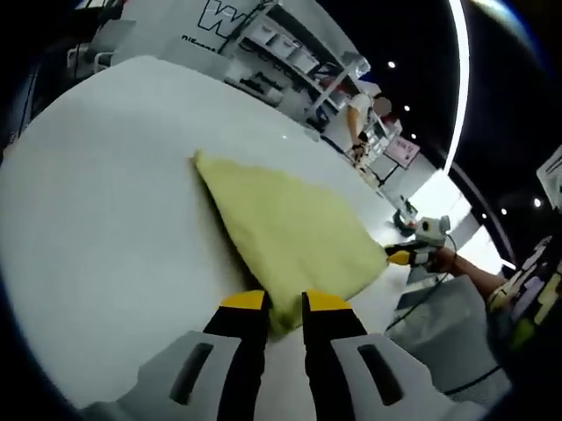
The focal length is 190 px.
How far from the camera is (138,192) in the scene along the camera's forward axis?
0.118 meters

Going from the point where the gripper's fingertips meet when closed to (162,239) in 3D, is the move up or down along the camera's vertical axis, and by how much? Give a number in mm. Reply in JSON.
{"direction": "up", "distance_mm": 29}

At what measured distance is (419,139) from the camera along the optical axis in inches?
163.24

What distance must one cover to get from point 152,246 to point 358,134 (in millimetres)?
1819

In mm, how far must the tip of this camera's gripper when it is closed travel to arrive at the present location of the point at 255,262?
27

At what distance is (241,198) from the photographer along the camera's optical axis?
18.6cm

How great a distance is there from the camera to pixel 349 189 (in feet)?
2.181

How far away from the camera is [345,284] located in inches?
7.93

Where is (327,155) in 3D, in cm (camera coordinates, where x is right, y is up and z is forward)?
(22.7, 29.0, 94.2)

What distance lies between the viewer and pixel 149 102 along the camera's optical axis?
217 mm

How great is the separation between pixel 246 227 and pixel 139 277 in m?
0.099

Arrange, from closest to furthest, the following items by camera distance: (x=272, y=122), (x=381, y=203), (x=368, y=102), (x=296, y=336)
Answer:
(x=296, y=336) → (x=272, y=122) → (x=381, y=203) → (x=368, y=102)

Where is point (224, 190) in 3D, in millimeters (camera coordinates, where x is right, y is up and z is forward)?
(-60, 20, 178)

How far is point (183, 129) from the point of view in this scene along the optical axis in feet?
0.750

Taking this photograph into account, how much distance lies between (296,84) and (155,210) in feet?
10.766

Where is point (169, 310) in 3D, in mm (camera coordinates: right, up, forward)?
(-68, -59, 82)

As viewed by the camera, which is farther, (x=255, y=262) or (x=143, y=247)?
(x=255, y=262)

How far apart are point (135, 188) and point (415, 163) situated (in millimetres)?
6179

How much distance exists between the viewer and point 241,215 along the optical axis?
0.167 m

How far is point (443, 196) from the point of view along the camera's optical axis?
12.531 feet

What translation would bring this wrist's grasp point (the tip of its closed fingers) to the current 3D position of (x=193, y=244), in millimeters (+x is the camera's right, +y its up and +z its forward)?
(-66, 25, 3)

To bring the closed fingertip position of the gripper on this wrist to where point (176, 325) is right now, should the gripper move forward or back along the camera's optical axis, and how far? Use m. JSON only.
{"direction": "back", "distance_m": 0.046}

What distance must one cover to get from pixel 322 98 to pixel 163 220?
9.188 feet

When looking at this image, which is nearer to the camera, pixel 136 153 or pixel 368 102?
pixel 136 153

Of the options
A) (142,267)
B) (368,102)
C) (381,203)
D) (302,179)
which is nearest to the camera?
(142,267)

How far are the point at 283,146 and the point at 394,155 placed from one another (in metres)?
2.143

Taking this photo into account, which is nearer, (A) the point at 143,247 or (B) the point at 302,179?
(A) the point at 143,247
